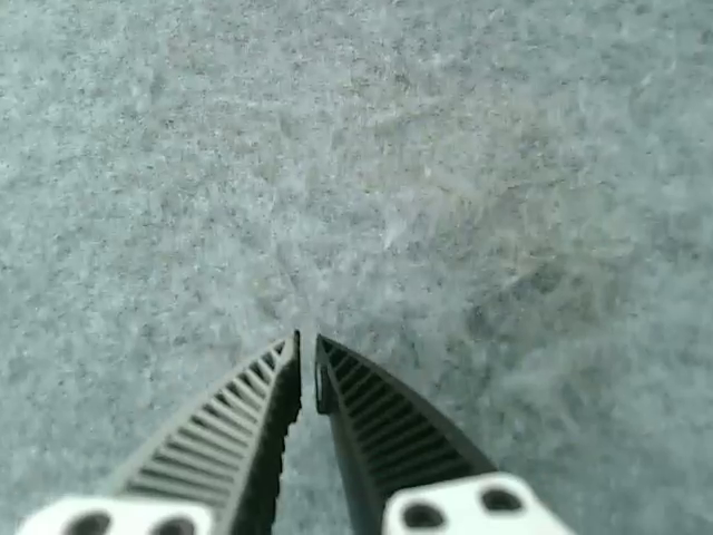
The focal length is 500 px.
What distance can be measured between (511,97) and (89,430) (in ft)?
0.55

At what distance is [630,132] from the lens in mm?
164

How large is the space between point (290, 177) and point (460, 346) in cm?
7.6

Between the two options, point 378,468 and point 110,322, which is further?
point 110,322

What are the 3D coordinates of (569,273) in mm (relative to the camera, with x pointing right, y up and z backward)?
(64, -1, -151)

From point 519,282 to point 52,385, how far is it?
5.58 inches

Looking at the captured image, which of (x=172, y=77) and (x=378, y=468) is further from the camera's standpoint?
(x=172, y=77)

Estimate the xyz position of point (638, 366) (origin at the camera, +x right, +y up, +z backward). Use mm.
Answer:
(80, -27, -142)

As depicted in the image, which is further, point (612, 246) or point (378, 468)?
point (612, 246)

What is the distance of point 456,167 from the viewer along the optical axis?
0.16 m

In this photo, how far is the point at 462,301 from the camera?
150 millimetres

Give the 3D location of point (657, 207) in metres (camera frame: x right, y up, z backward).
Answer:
(0.094, 0.019, -0.156)

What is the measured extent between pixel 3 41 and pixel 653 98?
0.24m

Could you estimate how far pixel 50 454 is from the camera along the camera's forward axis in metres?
0.14

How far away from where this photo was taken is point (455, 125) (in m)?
0.17

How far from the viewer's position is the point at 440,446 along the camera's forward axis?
0.09m

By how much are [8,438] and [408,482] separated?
125mm

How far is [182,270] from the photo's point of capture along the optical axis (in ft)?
0.52

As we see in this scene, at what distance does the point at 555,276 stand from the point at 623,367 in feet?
0.10

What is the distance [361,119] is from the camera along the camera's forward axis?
17.1cm

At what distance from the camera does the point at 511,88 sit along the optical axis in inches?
6.77
